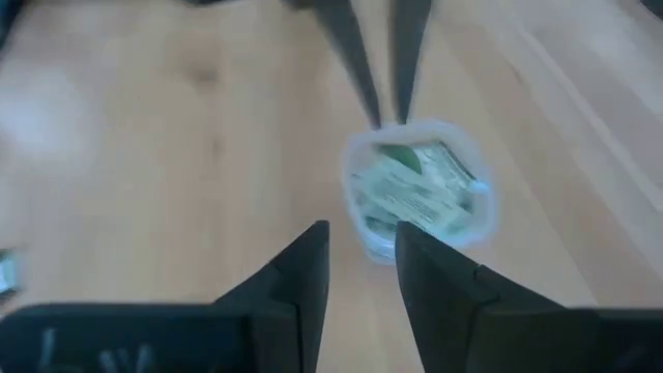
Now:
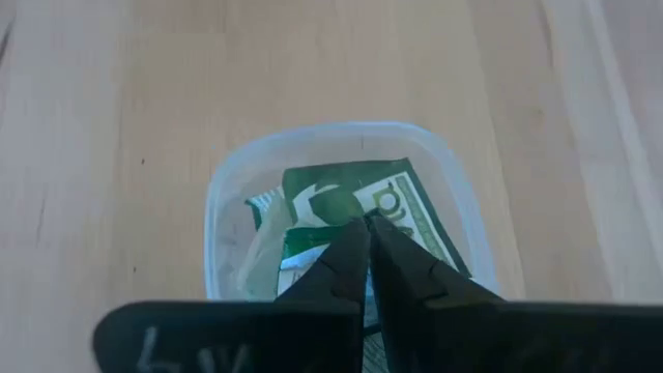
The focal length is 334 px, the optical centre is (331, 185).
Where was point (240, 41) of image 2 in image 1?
[336, 118]
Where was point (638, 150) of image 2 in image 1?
[608, 133]
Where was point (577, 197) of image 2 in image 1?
[571, 166]
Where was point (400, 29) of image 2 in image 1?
[426, 95]
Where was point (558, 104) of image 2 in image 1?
[540, 116]
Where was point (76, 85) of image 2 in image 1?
[256, 154]
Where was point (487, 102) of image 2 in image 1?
[491, 123]
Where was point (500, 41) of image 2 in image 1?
[490, 89]
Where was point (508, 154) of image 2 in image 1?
[514, 149]
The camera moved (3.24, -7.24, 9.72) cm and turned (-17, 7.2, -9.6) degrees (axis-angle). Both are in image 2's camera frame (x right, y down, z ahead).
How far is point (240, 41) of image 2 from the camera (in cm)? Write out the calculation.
In image 1: (336, 118)
Lens distortion: small
Corrected for the turn = (336, 118) rotated by (17, -7.2, 9.6) degrees = (313, 3)
Shift in x = 313 - 240 = 73 px
Pixels from centre = 313 - 331 = -18 px
Depth = (focal length * move right - pixels from centre * move ahead) / shift = (334 * 3.24 - (-18) * 9.72) / 73 = (1082.16 - (-174.96)) / 73 = 1257.12 / 73 = 17.2 cm
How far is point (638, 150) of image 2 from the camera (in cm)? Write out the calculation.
In image 1: (608, 133)
Lens distortion: small
Corrected for the turn = (608, 133) rotated by (17, -7.2, 9.6) degrees = (572, 79)
Shift in y = 79 - 150 = -71 px
Pixels from centre = 79 - 185 = -106 px
Depth = (focal length * move down - pixels from centre * move ahead) / shift = (334 * (-7.24) - (-106) * 9.72) / (-71) = (-2418.16 - (-1030.32)) / (-71) = -1387.84 / (-71) = 19.5 cm
